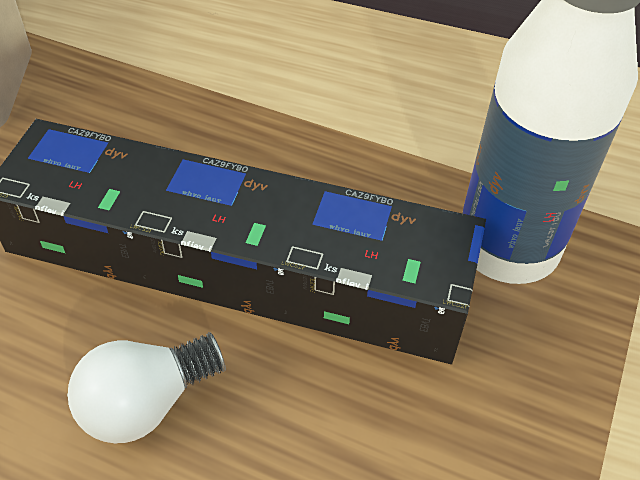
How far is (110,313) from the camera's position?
0.335m

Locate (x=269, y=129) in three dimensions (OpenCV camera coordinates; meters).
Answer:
(-0.026, -0.057, 0.408)

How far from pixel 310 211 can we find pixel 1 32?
19.8 cm

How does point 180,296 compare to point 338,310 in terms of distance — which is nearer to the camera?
point 338,310

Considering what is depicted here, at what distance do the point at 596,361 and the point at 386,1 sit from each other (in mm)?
598

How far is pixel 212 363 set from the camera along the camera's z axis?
29.7 cm

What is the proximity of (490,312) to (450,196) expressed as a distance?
0.068 metres

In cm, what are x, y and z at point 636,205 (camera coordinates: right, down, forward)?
(15.3, -1.7, 38.1)

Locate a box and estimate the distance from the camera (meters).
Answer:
(242, 237), 0.312 meters

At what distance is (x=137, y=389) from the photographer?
0.908 feet

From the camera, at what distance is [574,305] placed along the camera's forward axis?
34.4cm

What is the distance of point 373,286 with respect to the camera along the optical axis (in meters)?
0.299

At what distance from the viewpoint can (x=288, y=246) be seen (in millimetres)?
310

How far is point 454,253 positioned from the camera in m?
0.310

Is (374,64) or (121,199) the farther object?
(374,64)

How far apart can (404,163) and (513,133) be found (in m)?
0.109

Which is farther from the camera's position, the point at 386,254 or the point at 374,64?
the point at 374,64

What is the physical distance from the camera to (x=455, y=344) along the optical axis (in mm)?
311
